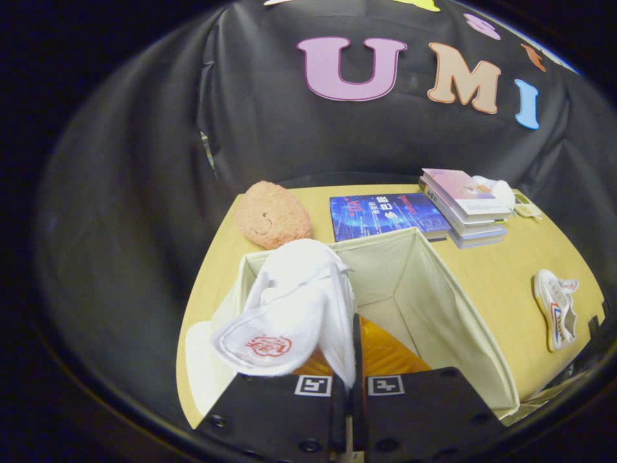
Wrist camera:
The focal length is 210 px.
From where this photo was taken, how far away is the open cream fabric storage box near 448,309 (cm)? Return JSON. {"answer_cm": 16.2}
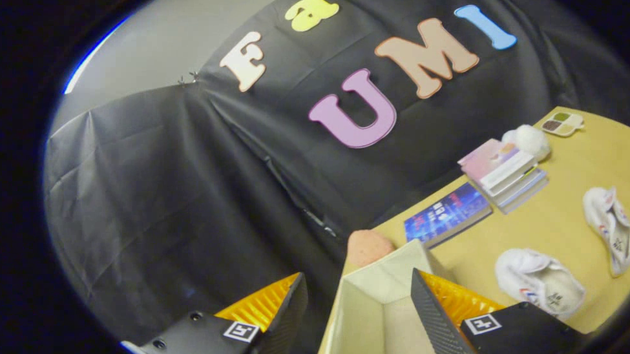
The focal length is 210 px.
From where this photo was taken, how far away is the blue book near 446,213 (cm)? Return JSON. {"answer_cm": 49.7}
